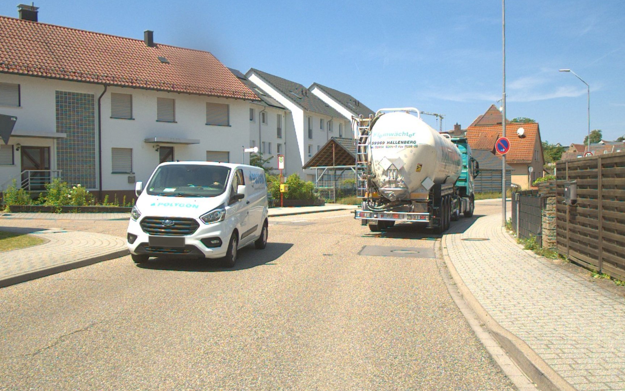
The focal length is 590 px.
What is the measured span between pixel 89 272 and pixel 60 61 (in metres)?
22.8

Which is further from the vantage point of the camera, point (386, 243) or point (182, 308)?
point (386, 243)

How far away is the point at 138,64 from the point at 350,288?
27594mm

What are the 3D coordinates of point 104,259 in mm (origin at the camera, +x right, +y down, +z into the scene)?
(-3955, 1156, 11118)

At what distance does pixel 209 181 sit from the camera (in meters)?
12.7

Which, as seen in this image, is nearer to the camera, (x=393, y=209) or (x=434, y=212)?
(x=393, y=209)

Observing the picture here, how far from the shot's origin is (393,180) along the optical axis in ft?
57.6

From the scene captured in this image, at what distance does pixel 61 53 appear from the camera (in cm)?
3010

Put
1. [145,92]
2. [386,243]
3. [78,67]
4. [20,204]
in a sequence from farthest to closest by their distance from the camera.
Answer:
[145,92] > [78,67] > [20,204] > [386,243]

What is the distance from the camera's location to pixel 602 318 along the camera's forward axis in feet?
21.2

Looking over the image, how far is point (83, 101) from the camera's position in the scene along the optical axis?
29724 mm

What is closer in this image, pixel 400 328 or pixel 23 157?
pixel 400 328

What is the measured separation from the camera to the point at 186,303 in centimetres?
762

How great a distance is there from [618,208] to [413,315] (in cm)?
392

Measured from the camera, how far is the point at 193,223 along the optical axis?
10.8 metres

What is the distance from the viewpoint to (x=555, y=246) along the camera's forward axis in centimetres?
1229

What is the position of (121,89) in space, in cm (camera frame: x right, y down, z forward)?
(-1016, -539, 3098)

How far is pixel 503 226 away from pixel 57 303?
16.7m

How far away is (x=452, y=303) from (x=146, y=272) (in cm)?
518

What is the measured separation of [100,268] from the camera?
1032 cm

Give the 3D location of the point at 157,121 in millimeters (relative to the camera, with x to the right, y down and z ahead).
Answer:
(-8611, -3913, 32406)

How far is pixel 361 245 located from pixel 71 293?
29.3 ft

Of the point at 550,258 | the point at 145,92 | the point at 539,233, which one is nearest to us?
the point at 550,258
